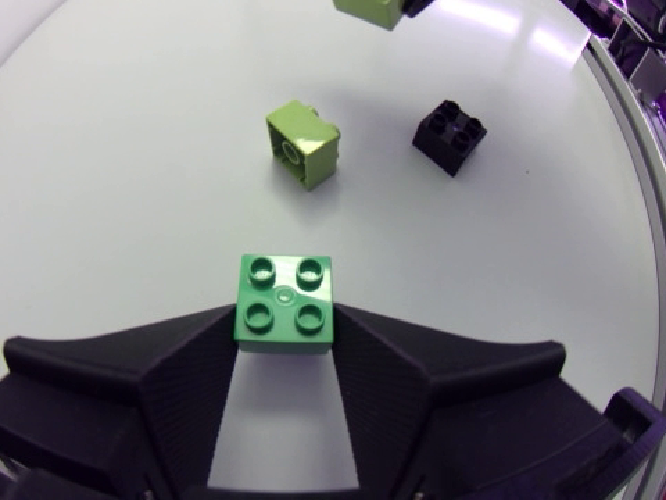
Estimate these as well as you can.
Q: Is the dark green two-by-two plastic brick near (286,302) more in the foreground than the loose lime-green plastic brick near (304,143)? Return a boolean.
A: true
Q: Is point (275,311) more in the foreground than point (32,293)? Return a boolean.
A: true
Q: Is point (78,225) more in the foreground than point (215,92)? Return a boolean.
A: true
Q: Is point (113,304) more in the foreground than point (414,143)? Return a boolean.
A: true
Q: how far between the loose lime-green plastic brick near (304,143) and the dark green two-by-two plastic brick near (286,302)
I need it in meters. Leave out the unit.
A: 0.070
Q: Report the point-to-point distance between point (414,143) and point (275,311). I need it in meters. Leave out the unit.
A: 0.126
Q: Point (360,203) is how far from the camera (meters)? Leave out the unit.
A: 0.157
